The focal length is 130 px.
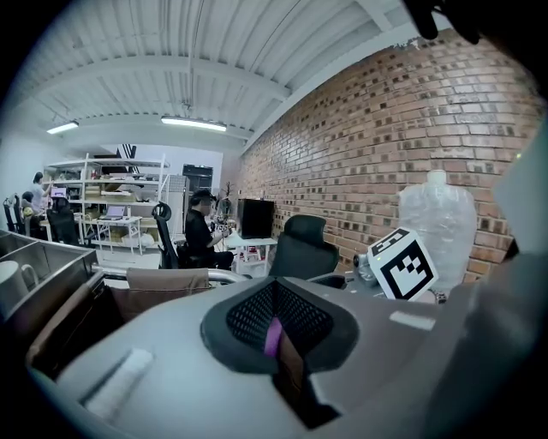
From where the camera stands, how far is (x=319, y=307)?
2.29 inches

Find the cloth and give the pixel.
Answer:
[271, 337]

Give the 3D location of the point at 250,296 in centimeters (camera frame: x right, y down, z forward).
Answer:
(-1.8, 5.5, 6.9)

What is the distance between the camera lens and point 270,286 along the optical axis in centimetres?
8.7

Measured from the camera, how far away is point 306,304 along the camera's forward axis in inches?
2.58

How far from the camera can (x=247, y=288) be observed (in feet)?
0.257

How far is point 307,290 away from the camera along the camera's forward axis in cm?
7.6

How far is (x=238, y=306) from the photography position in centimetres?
6.0

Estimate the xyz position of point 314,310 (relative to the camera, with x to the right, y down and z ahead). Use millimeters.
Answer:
(20, 58, 60)

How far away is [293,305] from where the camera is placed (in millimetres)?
75

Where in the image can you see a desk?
(250, 242)

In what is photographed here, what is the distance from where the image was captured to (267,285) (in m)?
0.085
